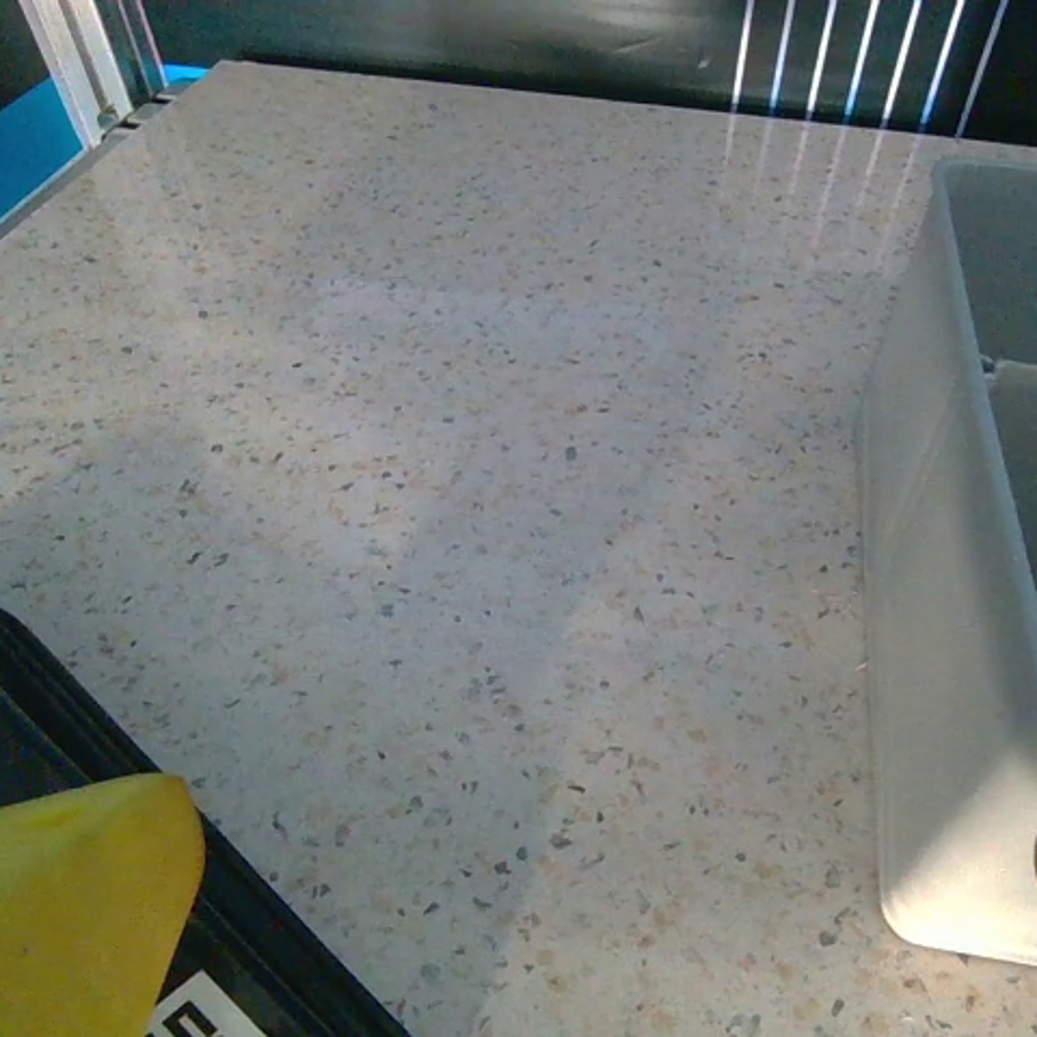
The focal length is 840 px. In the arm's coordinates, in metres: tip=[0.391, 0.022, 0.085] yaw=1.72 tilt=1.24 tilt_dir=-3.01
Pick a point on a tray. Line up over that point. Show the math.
Tray: at (943, 647)
Spot straight below the gripper: (587, 1004)
Offset right in the image ~ 0.056 m
Offset up in the image ~ 0.042 m
Image right, in the arm's axes = (cos(yaw), sin(yaw)) = (cos(1.72), sin(1.72)) = (-0.149, 0.989)
Image up, in the arm's axes = (-sin(yaw), cos(yaw)) = (-0.989, -0.149)
Move = offset right * image right + offset up * image up = 0.056 * (-0.149, 0.989) + 0.042 * (-0.989, -0.149) = (-0.050, 0.049) m
Target = tip + move = (0.391, 0.022) + (-0.050, 0.049) = (0.341, 0.071) m
Distance to move = sqrt((-0.050)**2 + 0.049**2) = 0.070 m
Lined up to begin with (within 0.02 m)? 0.070 >= 0.02, so no
